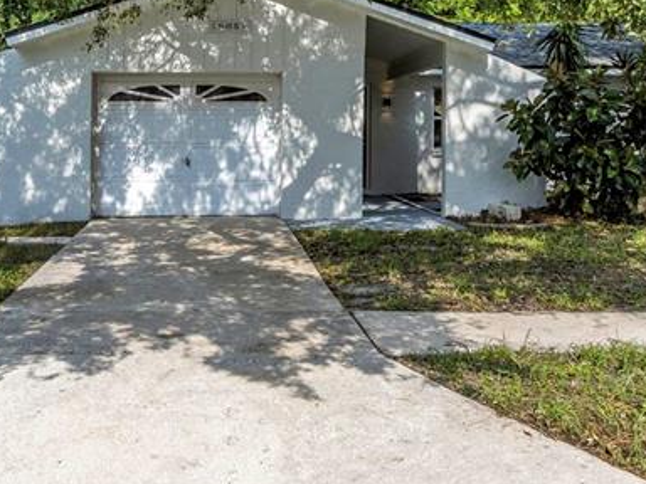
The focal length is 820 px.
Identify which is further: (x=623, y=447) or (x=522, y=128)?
(x=522, y=128)

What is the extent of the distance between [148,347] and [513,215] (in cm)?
852

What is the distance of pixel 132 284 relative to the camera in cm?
732

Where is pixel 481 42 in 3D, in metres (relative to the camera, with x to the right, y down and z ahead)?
(2.22, -2.94, 12.58)

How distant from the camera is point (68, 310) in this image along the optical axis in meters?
6.27

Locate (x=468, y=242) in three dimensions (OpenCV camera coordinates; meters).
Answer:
(1.65, -0.01, 10.32)

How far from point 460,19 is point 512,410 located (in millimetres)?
20193

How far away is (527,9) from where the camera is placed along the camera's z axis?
16372mm

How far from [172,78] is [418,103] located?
673 centimetres

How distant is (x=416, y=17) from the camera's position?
1238 cm

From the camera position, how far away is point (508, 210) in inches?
510

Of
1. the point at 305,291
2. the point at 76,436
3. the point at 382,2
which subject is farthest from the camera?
the point at 382,2

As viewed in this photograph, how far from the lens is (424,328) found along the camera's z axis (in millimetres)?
6157

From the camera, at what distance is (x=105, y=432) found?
12.8 feet

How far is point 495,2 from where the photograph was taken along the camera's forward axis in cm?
1222

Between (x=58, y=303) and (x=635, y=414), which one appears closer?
(x=635, y=414)

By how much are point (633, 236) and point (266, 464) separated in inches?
334

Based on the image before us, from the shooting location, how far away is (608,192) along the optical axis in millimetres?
12664

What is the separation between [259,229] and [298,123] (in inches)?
82.2

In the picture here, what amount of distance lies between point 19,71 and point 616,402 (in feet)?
31.7

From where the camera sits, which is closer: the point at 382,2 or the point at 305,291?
the point at 305,291

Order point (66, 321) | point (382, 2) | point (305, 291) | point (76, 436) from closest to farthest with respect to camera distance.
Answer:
point (76, 436) → point (66, 321) → point (305, 291) → point (382, 2)

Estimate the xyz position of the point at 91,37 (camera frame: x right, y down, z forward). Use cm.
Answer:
(-343, -303, 1162)
